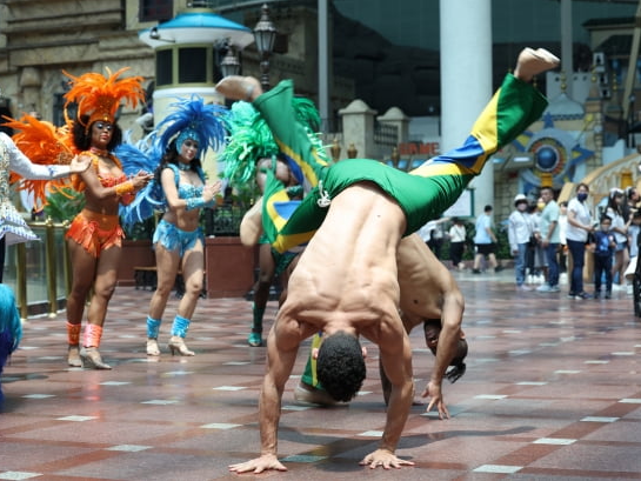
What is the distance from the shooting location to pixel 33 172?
27.8ft

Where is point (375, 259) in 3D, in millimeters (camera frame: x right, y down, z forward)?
(240, 82, 5415)

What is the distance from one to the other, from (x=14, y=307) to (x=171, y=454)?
2291 mm

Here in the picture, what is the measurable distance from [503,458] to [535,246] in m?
17.2

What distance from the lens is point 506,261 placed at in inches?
1349

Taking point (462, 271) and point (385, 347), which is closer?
point (385, 347)

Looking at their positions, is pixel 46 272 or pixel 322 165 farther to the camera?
pixel 46 272

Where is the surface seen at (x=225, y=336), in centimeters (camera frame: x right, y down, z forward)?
(-98, 99, 1284)

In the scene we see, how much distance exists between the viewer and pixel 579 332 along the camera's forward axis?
507 inches

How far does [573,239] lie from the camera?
1838 cm

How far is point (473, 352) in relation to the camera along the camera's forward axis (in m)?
10.8

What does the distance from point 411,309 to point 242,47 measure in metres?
27.0

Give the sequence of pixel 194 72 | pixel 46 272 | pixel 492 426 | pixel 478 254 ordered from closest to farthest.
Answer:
pixel 492 426 → pixel 46 272 → pixel 478 254 → pixel 194 72

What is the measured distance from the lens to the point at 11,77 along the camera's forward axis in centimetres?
4743

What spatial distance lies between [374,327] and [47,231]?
11499 millimetres

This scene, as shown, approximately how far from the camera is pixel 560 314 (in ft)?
51.1

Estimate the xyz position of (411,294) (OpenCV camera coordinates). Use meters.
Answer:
(0.49, 0.29, 6.67)

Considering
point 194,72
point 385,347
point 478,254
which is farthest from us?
point 194,72

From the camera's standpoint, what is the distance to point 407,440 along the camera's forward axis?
20.3ft

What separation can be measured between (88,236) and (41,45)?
3827 cm

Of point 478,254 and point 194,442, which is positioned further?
point 478,254

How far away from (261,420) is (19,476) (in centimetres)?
105

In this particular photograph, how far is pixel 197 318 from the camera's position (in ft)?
51.6
